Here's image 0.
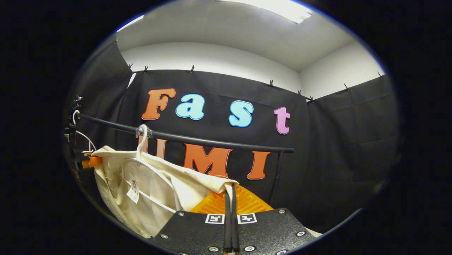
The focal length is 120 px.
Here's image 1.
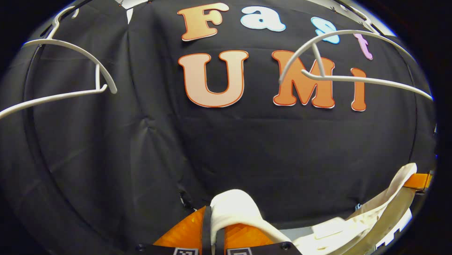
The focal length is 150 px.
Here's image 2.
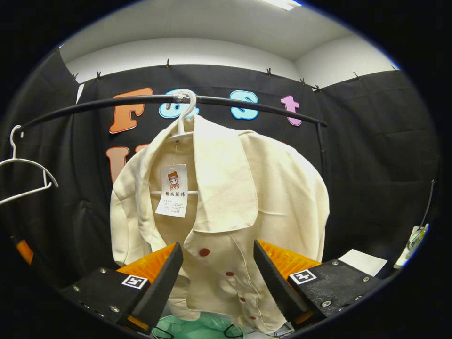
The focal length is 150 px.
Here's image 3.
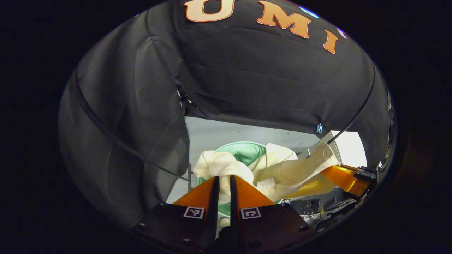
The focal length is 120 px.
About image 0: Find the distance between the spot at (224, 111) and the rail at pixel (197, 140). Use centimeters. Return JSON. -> {"estimate_cm": 66.5}
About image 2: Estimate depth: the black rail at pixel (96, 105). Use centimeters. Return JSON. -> {"estimate_cm": 17.4}
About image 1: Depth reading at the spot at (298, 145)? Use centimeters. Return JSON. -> {"estimate_cm": 76.7}
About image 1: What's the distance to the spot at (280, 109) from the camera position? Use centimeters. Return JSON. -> {"estimate_cm": 72.5}
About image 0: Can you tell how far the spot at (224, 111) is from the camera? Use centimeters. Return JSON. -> {"estimate_cm": 91.3}
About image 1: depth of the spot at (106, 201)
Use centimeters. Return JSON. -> {"estimate_cm": 40.8}
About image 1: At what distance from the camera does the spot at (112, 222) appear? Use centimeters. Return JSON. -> {"estimate_cm": 38.3}
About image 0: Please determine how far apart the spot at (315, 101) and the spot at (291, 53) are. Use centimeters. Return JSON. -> {"estimate_cm": 115.5}
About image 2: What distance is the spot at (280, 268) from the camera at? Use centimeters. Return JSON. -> {"estimate_cm": 8.1}
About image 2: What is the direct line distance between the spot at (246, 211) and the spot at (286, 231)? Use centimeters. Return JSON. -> {"estimate_cm": 5.9}
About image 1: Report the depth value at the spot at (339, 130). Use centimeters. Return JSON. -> {"estimate_cm": 71.3}
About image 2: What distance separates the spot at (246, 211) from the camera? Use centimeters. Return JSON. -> {"estimate_cm": 17.2}
